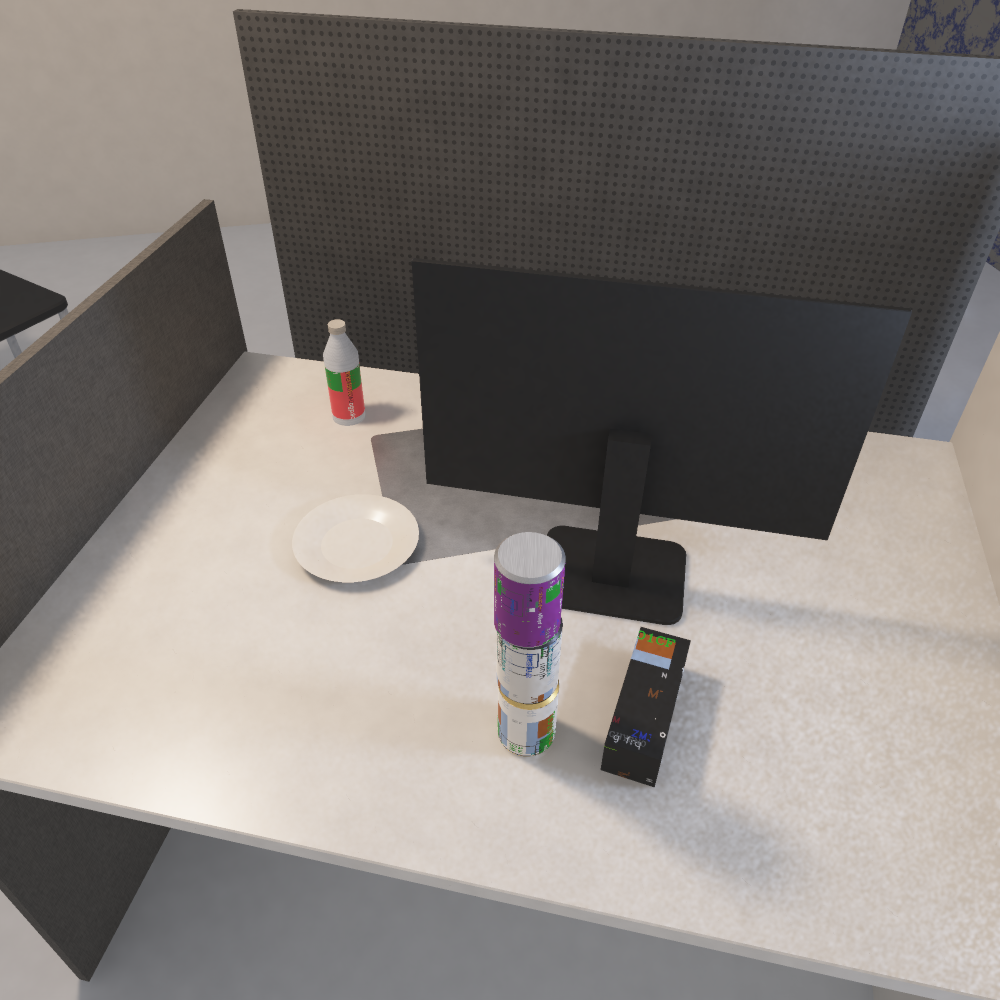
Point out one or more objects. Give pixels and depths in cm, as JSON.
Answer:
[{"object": "bottle", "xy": [343, 376], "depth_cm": 151.0}, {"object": "box", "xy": [645, 707], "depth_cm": 105.2}]

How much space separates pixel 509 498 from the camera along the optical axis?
1433 millimetres

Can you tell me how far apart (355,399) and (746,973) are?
1275 mm

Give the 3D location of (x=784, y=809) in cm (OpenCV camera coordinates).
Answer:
(34.2, 37.2, 102.0)

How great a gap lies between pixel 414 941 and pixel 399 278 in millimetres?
1347

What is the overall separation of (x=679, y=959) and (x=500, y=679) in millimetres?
931

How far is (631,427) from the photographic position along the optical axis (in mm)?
1111

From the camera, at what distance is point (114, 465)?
4.562 ft

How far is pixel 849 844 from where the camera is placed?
0.988 meters

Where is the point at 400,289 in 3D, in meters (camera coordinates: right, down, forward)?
(-0.221, -0.467, 1.885)

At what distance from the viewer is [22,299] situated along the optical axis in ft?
8.132

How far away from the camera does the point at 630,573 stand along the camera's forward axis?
129.3 centimetres

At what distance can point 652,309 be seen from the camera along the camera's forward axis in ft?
3.261

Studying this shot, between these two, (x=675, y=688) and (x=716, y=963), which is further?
(x=716, y=963)

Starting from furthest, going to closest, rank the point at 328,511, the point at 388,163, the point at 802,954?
1. the point at 388,163
2. the point at 328,511
3. the point at 802,954

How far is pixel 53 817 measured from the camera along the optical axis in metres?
1.369

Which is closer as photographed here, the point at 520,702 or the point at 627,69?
the point at 520,702

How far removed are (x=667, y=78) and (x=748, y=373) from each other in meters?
0.751
